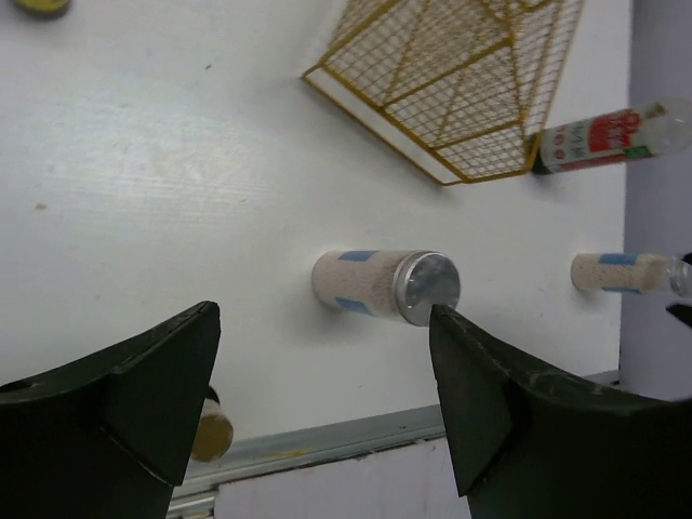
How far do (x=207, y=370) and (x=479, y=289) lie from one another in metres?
0.482

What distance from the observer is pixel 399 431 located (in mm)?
499

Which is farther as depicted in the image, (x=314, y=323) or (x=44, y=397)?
(x=314, y=323)

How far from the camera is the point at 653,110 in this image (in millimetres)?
466

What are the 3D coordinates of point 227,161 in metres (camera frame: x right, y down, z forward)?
(-0.101, -0.094, 0.389)

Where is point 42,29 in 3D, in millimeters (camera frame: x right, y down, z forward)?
(-222, -176, 316)

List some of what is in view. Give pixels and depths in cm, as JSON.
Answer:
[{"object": "dark red-labelled bottle", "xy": [606, 135], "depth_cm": 50.3}]

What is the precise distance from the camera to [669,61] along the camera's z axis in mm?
741

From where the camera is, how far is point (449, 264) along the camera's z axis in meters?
0.328

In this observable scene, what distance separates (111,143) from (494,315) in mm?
491

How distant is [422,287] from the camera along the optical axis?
1.033ft

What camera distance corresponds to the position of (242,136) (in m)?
0.395

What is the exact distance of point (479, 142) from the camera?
1.809 ft

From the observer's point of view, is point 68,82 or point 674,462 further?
point 68,82

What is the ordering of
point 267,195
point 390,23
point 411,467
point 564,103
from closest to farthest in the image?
point 267,195, point 390,23, point 411,467, point 564,103

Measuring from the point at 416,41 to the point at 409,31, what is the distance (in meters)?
0.014

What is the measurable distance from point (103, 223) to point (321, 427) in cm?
28.8

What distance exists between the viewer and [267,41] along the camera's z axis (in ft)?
1.328
